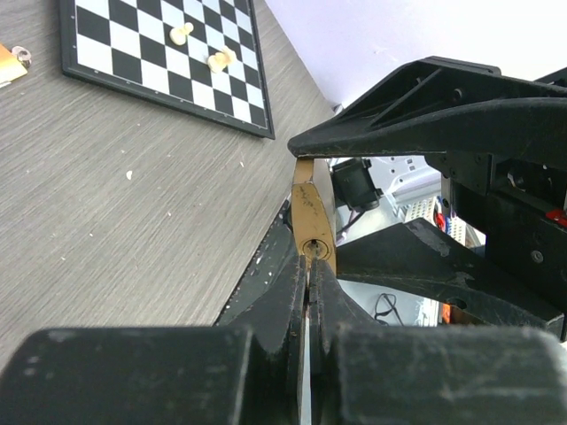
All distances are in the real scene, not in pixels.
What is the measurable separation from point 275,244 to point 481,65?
1.512ft

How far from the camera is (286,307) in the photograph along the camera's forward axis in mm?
90

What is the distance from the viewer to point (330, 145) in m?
0.170

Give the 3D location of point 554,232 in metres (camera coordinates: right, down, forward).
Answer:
(0.109, 0.008, 0.145)

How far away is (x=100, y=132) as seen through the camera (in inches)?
16.95

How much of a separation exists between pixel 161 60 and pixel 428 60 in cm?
40.5

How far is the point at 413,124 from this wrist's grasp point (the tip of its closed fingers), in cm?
7.0

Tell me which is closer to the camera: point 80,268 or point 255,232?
point 80,268

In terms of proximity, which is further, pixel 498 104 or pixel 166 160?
pixel 166 160

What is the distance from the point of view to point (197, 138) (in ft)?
1.756

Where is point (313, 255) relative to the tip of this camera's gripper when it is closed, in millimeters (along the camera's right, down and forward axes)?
(6, 1, 30)

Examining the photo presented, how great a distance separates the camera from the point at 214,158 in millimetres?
550

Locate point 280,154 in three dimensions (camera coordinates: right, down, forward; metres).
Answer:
(-0.004, -0.101, 0.669)

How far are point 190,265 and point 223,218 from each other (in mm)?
88

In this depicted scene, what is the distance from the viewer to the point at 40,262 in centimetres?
35.4

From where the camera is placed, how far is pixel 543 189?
0.156 m

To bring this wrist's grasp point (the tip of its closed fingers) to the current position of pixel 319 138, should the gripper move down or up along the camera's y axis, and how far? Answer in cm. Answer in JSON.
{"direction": "up", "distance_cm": 5.3}

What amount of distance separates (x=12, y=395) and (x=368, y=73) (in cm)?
86.8

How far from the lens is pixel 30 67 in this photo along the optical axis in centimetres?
39.4

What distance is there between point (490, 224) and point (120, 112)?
0.418 metres

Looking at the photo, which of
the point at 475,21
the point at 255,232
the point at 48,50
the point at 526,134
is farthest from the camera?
the point at 475,21

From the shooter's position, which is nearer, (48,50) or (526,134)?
(526,134)

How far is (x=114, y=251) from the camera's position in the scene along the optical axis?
40.7cm

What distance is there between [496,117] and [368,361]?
12.8cm

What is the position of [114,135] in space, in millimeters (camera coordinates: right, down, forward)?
(-188, -86, 442)

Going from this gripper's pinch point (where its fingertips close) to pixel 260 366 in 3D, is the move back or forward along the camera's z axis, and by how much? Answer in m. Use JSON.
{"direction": "back", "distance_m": 0.105}

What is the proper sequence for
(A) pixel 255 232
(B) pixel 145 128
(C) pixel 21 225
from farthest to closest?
(A) pixel 255 232, (B) pixel 145 128, (C) pixel 21 225
